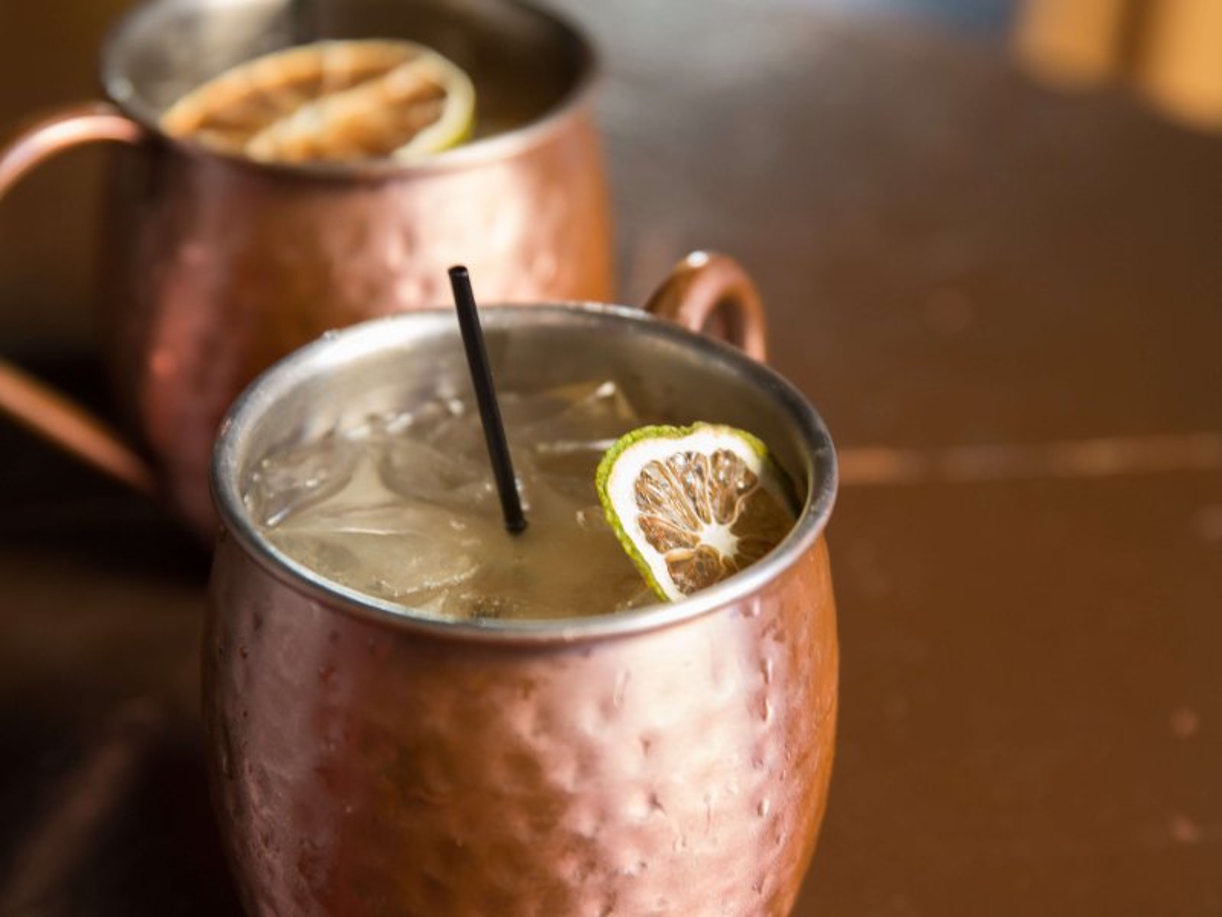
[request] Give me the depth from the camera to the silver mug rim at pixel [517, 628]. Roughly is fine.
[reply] 298 mm
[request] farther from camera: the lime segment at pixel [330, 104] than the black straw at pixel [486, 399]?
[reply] Yes
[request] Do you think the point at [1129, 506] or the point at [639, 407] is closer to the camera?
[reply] The point at [639, 407]
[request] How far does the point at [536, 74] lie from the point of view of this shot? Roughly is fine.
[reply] 469 mm
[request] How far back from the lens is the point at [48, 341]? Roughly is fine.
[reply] 495 mm
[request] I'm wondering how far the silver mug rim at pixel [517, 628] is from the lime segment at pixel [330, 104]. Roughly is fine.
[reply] 169 mm
